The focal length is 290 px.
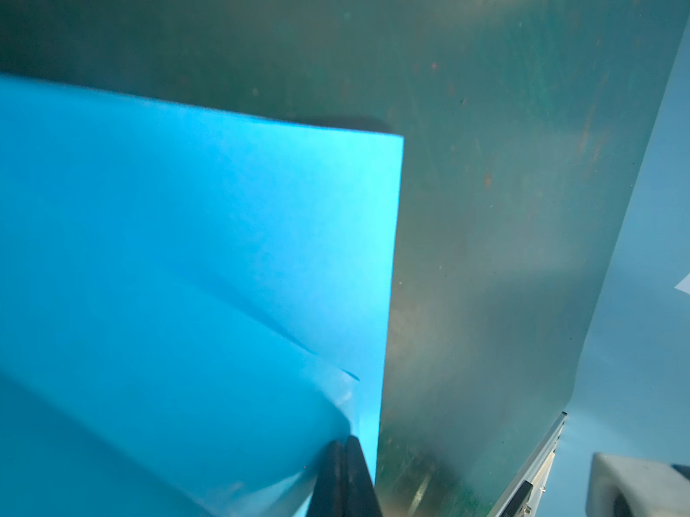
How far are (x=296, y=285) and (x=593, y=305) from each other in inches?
21.11

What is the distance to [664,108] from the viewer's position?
0.406 metres

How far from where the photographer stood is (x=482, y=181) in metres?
0.118

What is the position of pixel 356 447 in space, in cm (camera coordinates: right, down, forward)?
(0.3, 5.2, 8.3)

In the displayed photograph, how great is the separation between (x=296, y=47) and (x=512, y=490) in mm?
468

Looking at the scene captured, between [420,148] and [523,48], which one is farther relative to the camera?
[523,48]

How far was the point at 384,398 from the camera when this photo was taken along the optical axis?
105mm

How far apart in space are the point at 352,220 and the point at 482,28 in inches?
3.06

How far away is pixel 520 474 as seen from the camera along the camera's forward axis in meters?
0.351

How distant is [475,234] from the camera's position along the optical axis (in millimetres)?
123

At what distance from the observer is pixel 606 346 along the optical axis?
18.16 inches

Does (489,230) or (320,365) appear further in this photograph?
(489,230)

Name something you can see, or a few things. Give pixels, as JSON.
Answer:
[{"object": "paper", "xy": [158, 268]}]

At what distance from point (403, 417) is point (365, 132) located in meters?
0.103

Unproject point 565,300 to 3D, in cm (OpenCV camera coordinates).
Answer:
(22.0, 4.0, 28.9)

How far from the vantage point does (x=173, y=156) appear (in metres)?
0.046

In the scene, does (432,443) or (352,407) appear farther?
(432,443)

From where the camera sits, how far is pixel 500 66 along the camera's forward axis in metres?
0.108
